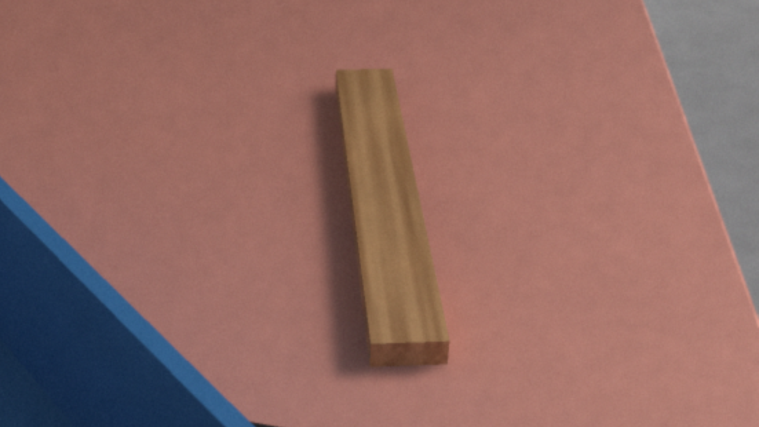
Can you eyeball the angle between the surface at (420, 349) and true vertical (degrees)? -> 2 deg
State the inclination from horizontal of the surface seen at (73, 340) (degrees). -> 90 deg
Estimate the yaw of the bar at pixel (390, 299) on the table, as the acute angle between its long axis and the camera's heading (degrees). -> 7 deg
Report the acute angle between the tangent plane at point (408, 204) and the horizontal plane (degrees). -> 0 deg
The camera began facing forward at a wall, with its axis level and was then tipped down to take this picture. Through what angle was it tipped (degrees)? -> 37 deg
